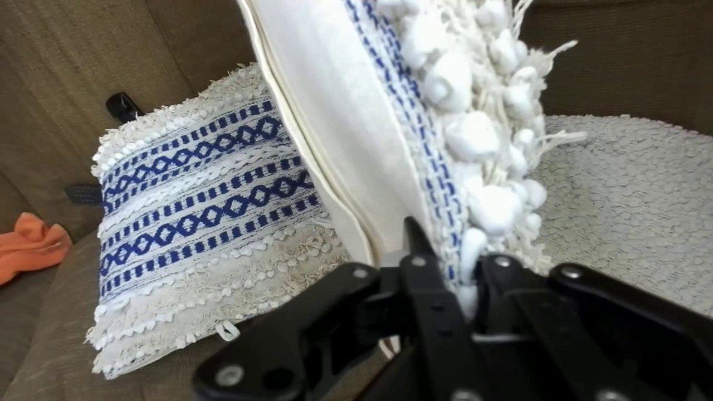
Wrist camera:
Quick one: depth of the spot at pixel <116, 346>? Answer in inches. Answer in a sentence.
The distance between the lens and the spot at pixel <116, 346> is 25 inches.
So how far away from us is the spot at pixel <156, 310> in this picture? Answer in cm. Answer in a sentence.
The spot at pixel <156, 310> sits 62 centimeters from the camera.
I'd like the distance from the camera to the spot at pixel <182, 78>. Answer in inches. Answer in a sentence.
The spot at pixel <182, 78> sits 31 inches from the camera.
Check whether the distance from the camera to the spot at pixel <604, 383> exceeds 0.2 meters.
no
